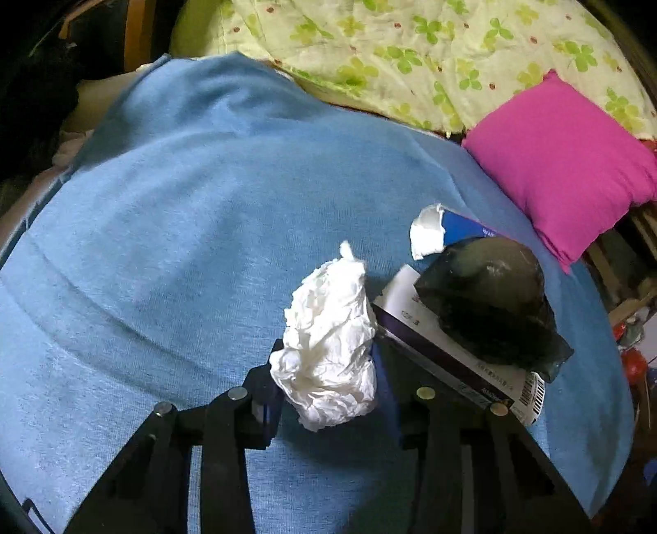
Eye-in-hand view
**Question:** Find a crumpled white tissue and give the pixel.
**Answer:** <331, 353>

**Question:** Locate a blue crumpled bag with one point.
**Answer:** I can't spot any blue crumpled bag.

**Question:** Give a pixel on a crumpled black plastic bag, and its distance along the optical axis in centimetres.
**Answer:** <489, 300>, 9.5 cm

